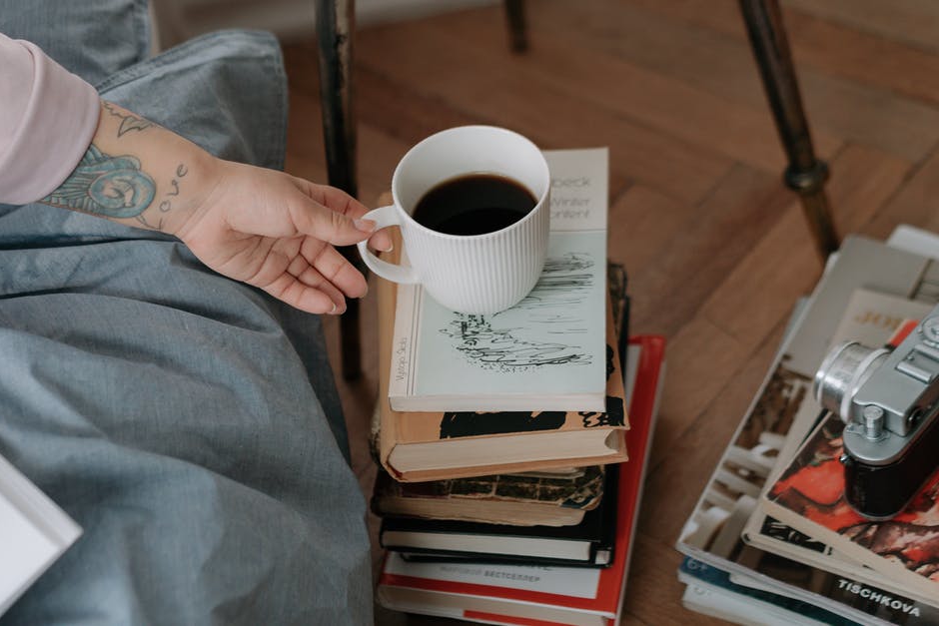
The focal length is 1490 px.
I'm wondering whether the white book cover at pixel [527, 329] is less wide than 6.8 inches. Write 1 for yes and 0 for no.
1
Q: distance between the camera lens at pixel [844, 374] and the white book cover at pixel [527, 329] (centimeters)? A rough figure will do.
The distance is about 18 centimeters.
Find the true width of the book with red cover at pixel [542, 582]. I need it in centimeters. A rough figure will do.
Best guess: 15 centimeters.
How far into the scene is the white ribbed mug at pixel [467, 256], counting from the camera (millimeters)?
About 829 millimeters.
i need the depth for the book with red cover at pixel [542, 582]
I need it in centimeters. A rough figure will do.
96 centimeters or so.
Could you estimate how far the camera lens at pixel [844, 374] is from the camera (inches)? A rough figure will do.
Depth: 34 inches.
